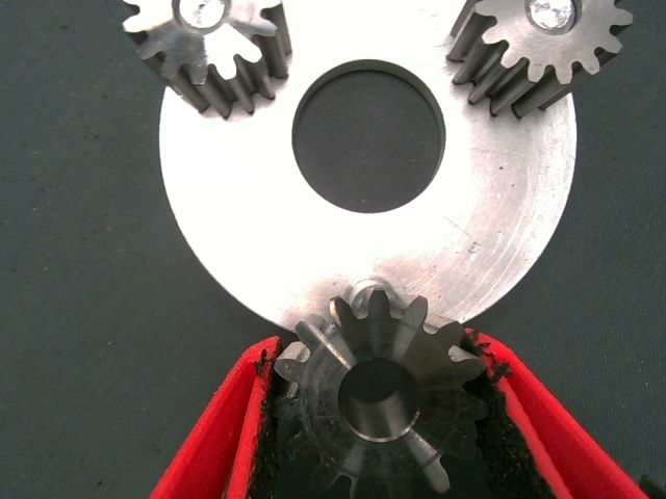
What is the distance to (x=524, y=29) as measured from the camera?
106 mm

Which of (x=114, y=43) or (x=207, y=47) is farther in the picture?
(x=114, y=43)

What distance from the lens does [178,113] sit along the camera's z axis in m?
0.132

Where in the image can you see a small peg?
(363, 294)

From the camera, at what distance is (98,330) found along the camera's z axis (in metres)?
0.138

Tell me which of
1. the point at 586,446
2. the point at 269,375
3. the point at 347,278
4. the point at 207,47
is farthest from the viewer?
the point at 347,278

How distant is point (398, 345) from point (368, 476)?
25mm

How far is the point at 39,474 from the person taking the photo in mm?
134

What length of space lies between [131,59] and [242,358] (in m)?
0.118

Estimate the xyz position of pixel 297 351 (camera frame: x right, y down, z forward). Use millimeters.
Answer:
(-9, 23, 85)

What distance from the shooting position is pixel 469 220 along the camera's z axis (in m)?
0.135

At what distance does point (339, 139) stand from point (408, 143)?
2.4 cm

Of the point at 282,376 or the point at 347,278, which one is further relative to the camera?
the point at 347,278

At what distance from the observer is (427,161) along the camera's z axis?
14.0cm

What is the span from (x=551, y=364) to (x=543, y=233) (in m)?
0.047

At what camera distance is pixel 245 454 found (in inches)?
2.52

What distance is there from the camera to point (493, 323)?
13.8 centimetres

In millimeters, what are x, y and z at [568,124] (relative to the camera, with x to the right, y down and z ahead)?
(78, -41, 135)

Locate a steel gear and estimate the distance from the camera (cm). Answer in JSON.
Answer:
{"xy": [379, 389], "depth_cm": 7.8}
